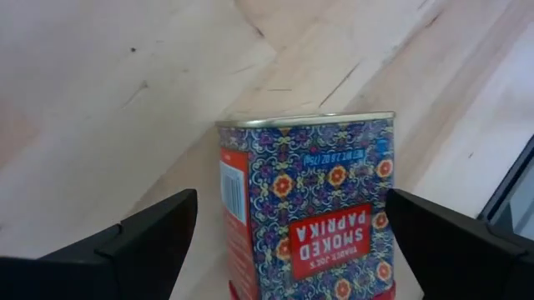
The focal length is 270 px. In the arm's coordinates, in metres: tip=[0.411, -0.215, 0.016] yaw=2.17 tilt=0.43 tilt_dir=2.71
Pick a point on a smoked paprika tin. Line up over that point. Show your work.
Smoked paprika tin: pixel (306, 165)
Going straight down, the gripper lands at: (294, 199)
Offset right in the picture: about -0.003 m
Offset up in the picture: about 0.017 m
Picture right, in the arm's axes = (cos(yaw), sin(yaw)) = (cos(2.17), sin(2.17)) = (-0.564, 0.826)
Picture up, in the arm's axes = (-sin(yaw), cos(yaw)) = (-0.826, -0.564)
Move = offset right * picture right + offset up * picture up = -0.003 * (-0.564, 0.826) + 0.017 * (-0.826, -0.564) = (-0.012, -0.012) m
Goal = tip + move = (0.411, -0.215) + (-0.012, -0.012) = (0.399, -0.227) m
Distance to move = sqrt((-0.012)^2 + (-0.012)^2) = 0.017 m
Lined up before moving (within 0.02 m)? 0.017 < 0.02, so yes
